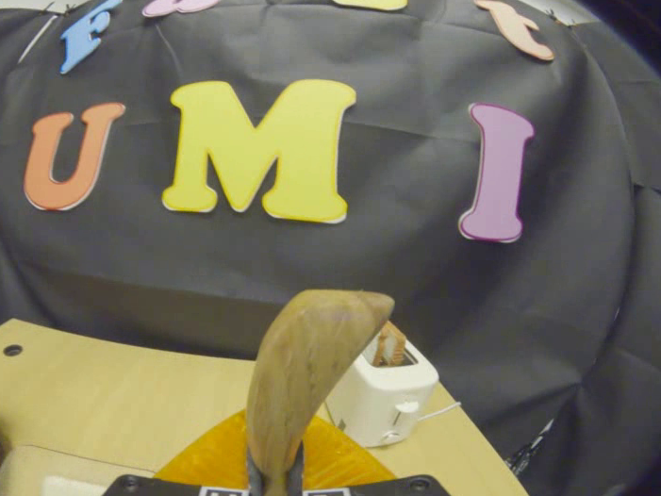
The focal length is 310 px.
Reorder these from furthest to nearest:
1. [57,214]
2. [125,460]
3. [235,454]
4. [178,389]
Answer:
[57,214] > [178,389] > [125,460] > [235,454]

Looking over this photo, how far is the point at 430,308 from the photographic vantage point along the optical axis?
0.600 metres

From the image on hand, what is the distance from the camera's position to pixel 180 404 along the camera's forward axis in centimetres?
42.8

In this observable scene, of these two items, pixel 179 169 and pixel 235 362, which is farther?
pixel 235 362

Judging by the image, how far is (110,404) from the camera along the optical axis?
0.368 meters

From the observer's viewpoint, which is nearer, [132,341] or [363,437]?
[363,437]

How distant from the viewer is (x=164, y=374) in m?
0.503

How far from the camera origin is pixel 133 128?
533mm

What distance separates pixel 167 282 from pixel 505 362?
2.584 ft

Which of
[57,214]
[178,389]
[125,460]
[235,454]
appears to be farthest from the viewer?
[57,214]

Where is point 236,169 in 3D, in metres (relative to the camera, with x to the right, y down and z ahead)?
(-0.164, -0.169, 0.537)

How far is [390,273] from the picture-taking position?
1.875 feet

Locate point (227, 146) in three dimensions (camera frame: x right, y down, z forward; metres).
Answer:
(-0.179, -0.222, 0.532)

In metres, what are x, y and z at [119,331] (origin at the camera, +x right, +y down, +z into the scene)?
(-0.493, 0.210, 0.582)

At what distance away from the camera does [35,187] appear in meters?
0.510

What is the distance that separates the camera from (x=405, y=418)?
366mm

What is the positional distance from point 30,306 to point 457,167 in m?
1.124

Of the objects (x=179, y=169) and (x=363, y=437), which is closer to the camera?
(x=363, y=437)

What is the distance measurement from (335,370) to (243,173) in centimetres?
51.9

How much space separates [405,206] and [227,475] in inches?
20.79

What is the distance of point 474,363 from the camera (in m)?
0.625

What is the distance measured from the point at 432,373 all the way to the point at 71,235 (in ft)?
2.612

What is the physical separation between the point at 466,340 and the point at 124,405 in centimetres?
70.6
